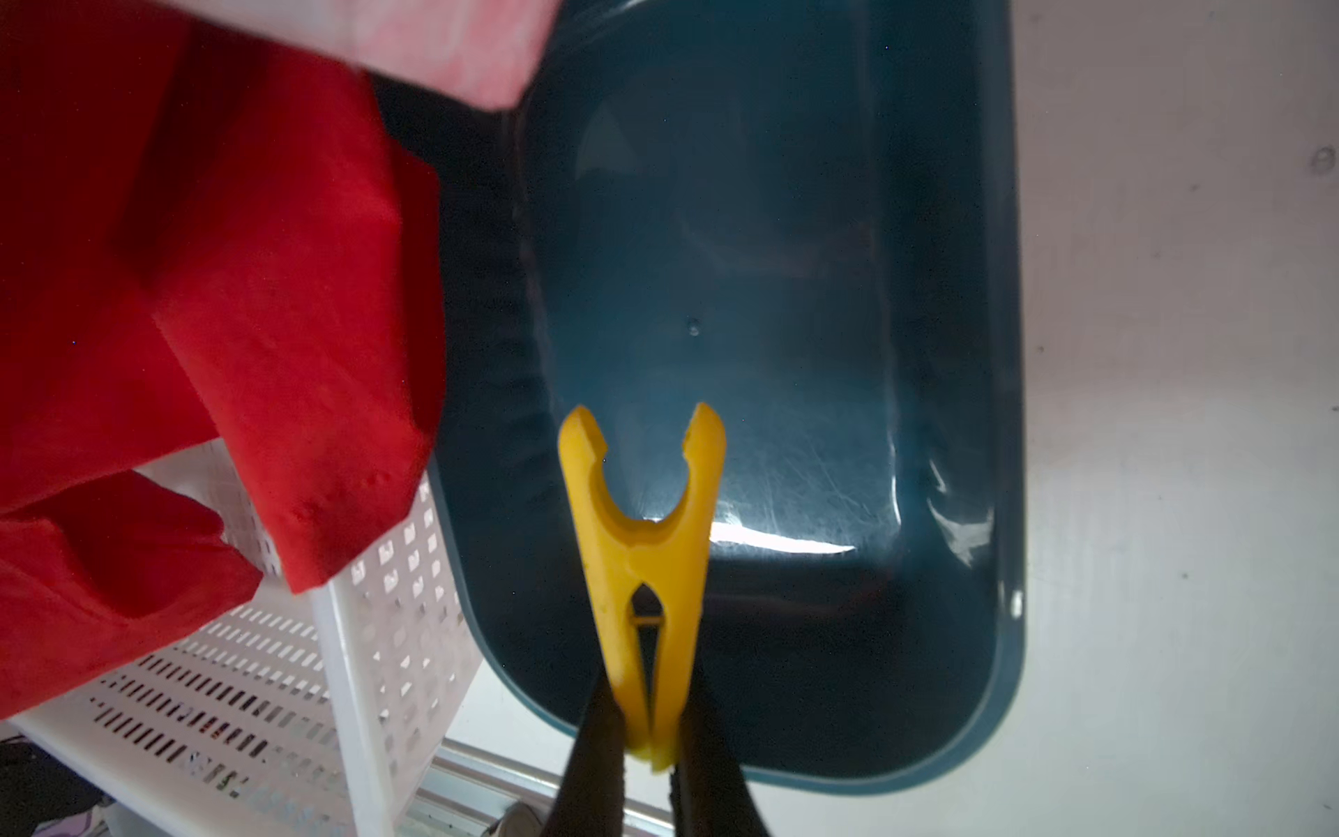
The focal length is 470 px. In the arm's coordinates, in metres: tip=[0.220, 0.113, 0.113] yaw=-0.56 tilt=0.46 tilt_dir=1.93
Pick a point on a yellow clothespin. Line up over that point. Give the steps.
Yellow clothespin: pixel (642, 552)
Where the gripper would land: (742, 509)
Gap right in the image ≈ 0.003 m
Gap up in the image ≈ 0.033 m (measured parallel to the ground, though from here the point appears below the landing spot)
Image right, in the arm's axes = (cos(yaw), sin(yaw)) = (cos(-0.56), sin(-0.56)) = (0.847, -0.531)
Image up, in the arm's axes = (-sin(yaw), cos(yaw)) = (0.531, 0.847)
Move = gap right × image right + gap up × image up = 0.003 × (0.847, -0.531) + 0.033 × (0.531, 0.847) = (0.020, 0.026) m
New position = tip + move = (0.220, 0.113) + (0.020, 0.026) = (0.240, 0.139) m
Length of the move = √(0.020² + 0.026²) = 0.033 m
Lined up already (within 0.02 m)? 0.033 ≥ 0.02, so no
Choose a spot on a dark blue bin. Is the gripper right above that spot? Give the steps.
Dark blue bin: pixel (1008, 434)
Where the gripper would land: (742, 509)
Gap right in the image ≈ 0.065 m
Gap up in the image ≈ 0.047 m
Image right, in the arm's axes = (cos(yaw), sin(yaw)) = (cos(-0.56), sin(-0.56)) = (0.847, -0.531)
Image up, in the arm's axes = (-sin(yaw), cos(yaw)) = (0.531, 0.847)
Move = gap right × image right + gap up × image up = 0.065 × (0.847, -0.531) + 0.047 × (0.531, 0.847) = (0.080, 0.005) m
New position = tip + move = (0.220, 0.113) + (0.080, 0.005) = (0.300, 0.118) m
Length of the move = √(0.080² + 0.005²) = 0.080 m
Lined up (within 0.02 m)? 0.080 ≥ 0.02, so no
